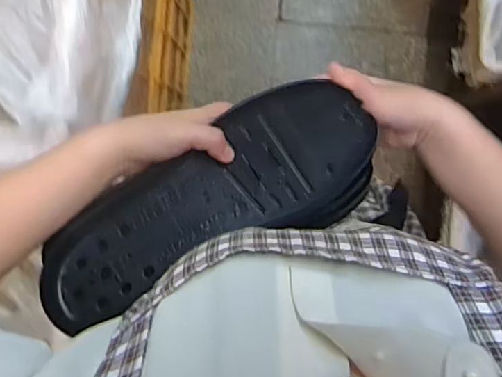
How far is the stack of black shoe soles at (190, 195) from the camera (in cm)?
41.5
